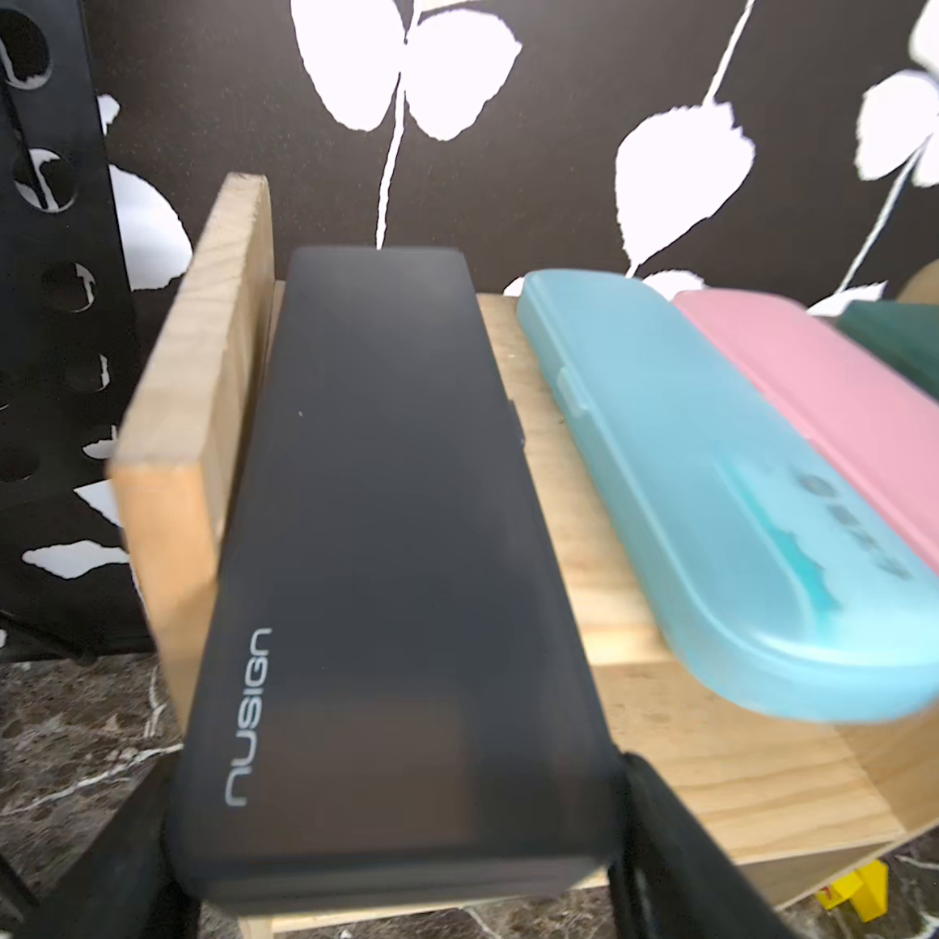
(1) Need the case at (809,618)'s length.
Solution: 7.8 inches
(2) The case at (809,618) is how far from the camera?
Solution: 4.9 inches
